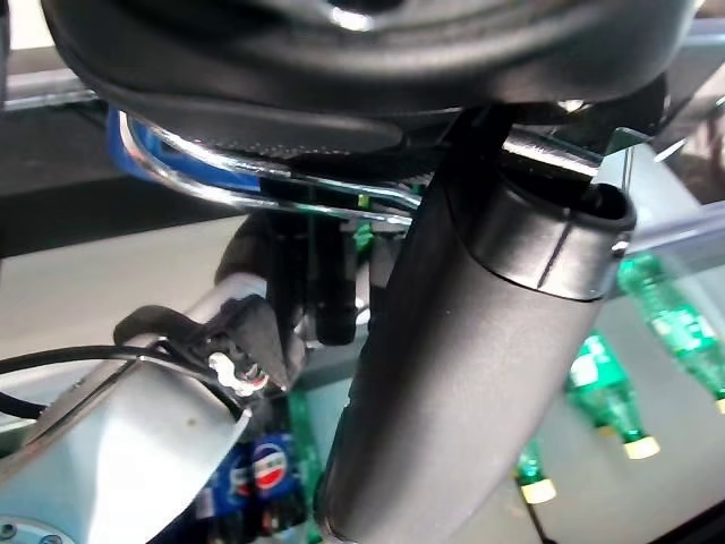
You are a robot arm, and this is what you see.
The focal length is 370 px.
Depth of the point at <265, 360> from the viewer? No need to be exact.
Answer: 161 millimeters
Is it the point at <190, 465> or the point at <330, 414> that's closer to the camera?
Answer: the point at <190, 465>
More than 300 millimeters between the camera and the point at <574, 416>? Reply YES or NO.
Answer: YES
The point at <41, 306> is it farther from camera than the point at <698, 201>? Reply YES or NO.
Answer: NO
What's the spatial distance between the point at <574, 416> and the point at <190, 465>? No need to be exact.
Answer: 640 millimeters
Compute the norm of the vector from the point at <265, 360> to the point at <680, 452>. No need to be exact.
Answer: 740 millimeters
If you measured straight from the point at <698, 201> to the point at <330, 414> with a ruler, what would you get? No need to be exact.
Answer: 892 millimeters
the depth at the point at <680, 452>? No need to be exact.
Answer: 594 millimeters
